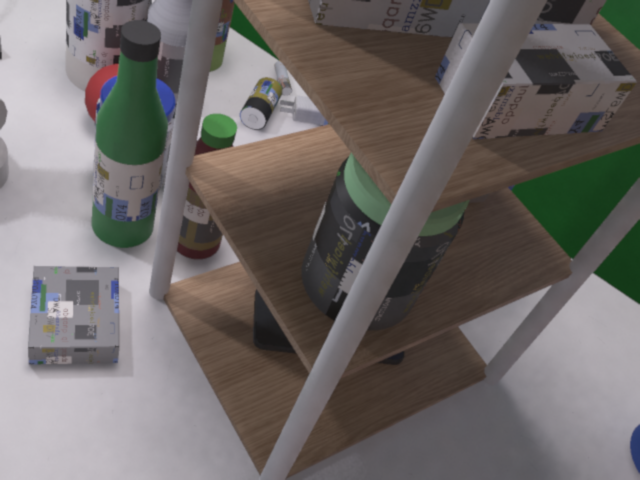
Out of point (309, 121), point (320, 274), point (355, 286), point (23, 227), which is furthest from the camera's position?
point (309, 121)

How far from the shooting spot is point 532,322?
2.227ft

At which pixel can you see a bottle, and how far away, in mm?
(130, 143), 643 mm

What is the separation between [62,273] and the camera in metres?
0.68

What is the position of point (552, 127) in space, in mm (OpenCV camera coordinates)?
(132, -64, 438)

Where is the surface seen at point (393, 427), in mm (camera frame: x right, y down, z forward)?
(66, 169, 698)

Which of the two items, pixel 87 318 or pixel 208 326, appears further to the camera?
pixel 208 326

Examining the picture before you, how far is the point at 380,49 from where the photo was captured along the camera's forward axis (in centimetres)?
45.5

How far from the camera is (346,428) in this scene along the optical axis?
0.68 m

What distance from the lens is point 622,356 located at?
0.82m

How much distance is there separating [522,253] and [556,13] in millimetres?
208

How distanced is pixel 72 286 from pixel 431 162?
17.08 inches

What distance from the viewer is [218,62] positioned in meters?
0.94

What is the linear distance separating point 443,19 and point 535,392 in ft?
1.41

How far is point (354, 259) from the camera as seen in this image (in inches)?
18.90

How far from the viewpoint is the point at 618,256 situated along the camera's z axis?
1.19 meters

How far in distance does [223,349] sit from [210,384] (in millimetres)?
35

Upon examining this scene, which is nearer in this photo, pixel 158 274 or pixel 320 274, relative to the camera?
pixel 320 274
